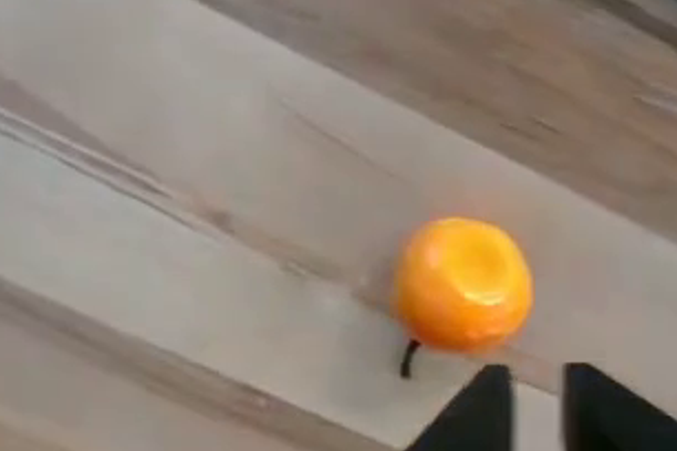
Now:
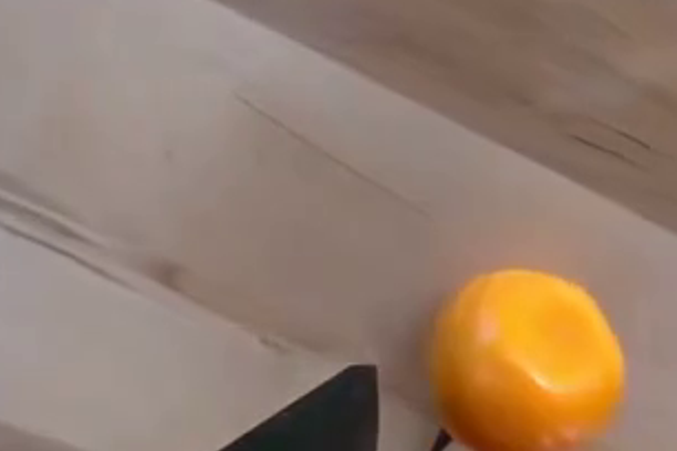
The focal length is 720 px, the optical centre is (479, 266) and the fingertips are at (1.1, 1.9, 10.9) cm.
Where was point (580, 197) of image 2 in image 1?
[510, 168]
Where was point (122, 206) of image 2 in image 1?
[190, 171]
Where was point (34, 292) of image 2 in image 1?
[130, 232]
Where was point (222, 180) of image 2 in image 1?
[259, 154]
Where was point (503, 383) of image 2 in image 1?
[444, 297]
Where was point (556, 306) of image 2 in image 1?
[481, 243]
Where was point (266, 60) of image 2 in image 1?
[287, 71]
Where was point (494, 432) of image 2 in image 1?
[437, 330]
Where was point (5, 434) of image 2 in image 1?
[108, 333]
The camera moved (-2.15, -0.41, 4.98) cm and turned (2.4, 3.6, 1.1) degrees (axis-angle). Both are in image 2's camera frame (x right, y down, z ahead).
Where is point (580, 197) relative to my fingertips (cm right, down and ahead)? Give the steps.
In image 1: (510, 168)
Lens distortion: small
Without the rotation = (510, 168) rotated by (-2.4, -3.6, -1.1) degrees = (463, 198)
Disparity in x = 463 - 580 = -117 px
Pixels from centre = 463 - 479 = -16 px
Depth = (focal length * move right - pixels from centre * move ahead) / disparity = (720 * (-2.15) - (-16) * 4.98) / (-117) = (-1548 - (-79.68)) / (-117) = -1468.32 / (-117) = 12.5 cm
Right of the camera = (x - centre x) * depth / focal length = (580 - 479) * 12.5 / 720 = 1.8 cm
Down from the camera = (y - centre y) * depth / focal length = (197 - 266) * 12.5 / 720 = -1.2 cm
Offset = (right, down, depth) - fingertips = (1.8, -1.2, 12.5) - (1.1, 1.9, 10.9) = (0.7, -3.1, 1.6) cm
Between the fingers? no
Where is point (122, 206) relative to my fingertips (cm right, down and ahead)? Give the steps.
In image 1: (190, 171)
Lens distortion: small
Without the rotation = (190, 171) rotated by (-2.4, -3.6, -1.1) degrees = (136, 205)
Disparity in x = 136 - 122 = 14 px
Pixels from centre = 136 - 479 = -343 px
Depth = (focal length * move right - pixels from centre * move ahead) / disparity = (720 * (-2.15) - (-343) * 4.98) / 14 = (-1548 - (-1708.14)) / 14 = 160.14 / 14 = 11.4 cm
Right of the camera = (x - centre x) * depth / focal length = (122 - 479) * 11.4 / 720 = -5.7 cm
Down from the camera = (y - centre y) * depth / focal length = (206 - 266) * 11.4 / 720 = -0.9 cm
Offset = (right, down, depth) - fingertips = (-5.7, -0.9, 11.4) - (1.1, 1.9, 10.9) = (-6.8, -2.8, 0.5) cm
Between the fingers? no
